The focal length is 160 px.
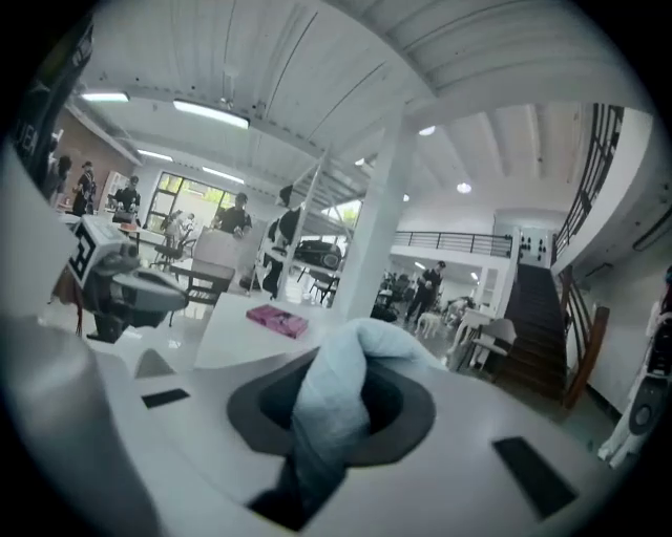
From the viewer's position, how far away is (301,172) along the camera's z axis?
3115mm

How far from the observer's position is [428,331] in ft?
8.370

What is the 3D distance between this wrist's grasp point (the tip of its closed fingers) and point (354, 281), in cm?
102.0

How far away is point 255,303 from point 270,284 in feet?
0.948

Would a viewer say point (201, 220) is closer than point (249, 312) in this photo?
No

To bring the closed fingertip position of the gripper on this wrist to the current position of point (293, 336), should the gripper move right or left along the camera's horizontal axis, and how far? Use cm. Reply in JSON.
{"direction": "left", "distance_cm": 17.1}

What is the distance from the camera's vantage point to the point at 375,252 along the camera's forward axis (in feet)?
3.732

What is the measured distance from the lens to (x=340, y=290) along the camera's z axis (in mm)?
1228

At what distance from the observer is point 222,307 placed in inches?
23.57

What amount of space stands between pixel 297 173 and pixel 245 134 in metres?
1.380

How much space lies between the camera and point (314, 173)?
130.0 cm

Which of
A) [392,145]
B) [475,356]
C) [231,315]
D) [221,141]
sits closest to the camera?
[231,315]

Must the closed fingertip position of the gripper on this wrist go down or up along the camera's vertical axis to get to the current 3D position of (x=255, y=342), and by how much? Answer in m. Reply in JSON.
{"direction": "down", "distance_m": 0.194}

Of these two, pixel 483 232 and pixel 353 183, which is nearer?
pixel 353 183

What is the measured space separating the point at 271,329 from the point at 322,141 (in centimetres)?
261.9

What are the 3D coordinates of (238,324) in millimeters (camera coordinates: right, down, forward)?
(-385, 216, 530)

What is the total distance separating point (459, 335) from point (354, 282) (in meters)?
2.009

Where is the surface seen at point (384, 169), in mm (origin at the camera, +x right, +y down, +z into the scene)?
(368, -797, 1117)

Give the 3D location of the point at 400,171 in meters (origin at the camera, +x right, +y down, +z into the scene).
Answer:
(0.510, -0.806, 1.136)

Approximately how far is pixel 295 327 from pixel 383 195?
41.33 inches

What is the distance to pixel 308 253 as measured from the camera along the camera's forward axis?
1284 millimetres

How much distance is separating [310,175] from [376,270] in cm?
107.7

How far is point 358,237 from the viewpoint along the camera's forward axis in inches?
47.14

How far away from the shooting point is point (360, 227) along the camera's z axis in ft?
3.941

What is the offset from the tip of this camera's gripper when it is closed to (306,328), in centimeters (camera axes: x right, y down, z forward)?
(-14.5, 22.5, 58.7)

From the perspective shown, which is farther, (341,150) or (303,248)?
(341,150)

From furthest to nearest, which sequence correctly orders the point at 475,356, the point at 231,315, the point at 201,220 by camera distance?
1. the point at 201,220
2. the point at 475,356
3. the point at 231,315
